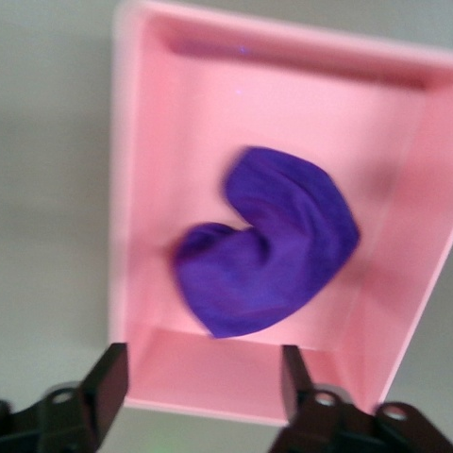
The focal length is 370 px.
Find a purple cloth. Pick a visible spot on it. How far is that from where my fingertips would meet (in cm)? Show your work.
Where the fingertips would meet: at (207, 360), depth ≈ 16.4 cm
Purple cloth: at (244, 278), depth ≈ 33.0 cm
Forward = object depth - fingertip depth = 33.0 - 16.4 = 16.6 cm
Right of the fingertips ≈ 2.3 cm
Down from the fingertips ≈ -1.4 cm
Straight-line distance = √(forward² + right² + down²) = √(16.6² + 2.3² + (-1.4)²) = 16.8 cm
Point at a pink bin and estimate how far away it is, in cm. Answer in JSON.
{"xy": [404, 122], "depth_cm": 32.6}
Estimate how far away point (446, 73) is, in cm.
24.5
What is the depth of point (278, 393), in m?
0.365
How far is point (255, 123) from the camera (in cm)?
32.9
